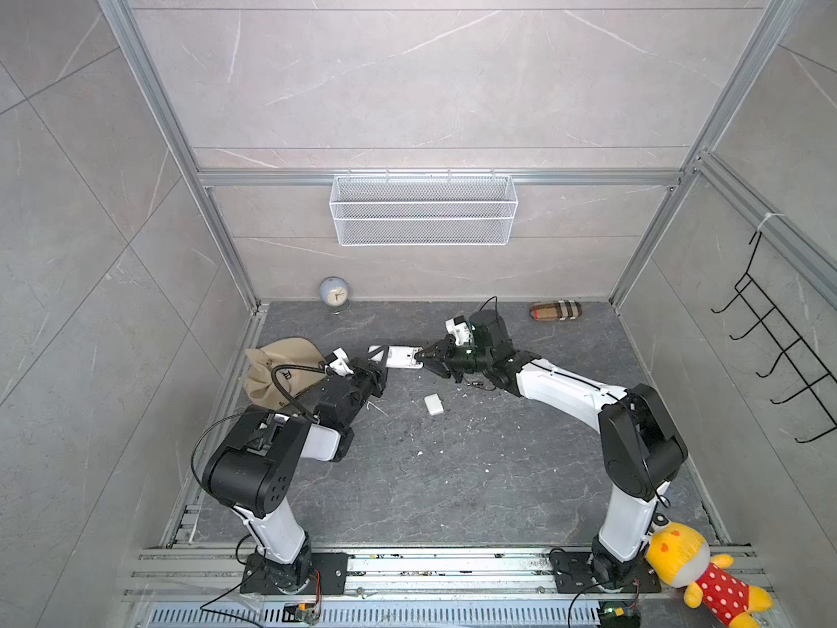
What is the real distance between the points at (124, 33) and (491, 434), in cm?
110.8
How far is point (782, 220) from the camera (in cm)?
70.3
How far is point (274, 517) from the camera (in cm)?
55.1
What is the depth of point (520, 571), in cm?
76.4
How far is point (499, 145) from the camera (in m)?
0.889
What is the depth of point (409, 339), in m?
1.129
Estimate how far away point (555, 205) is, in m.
1.008
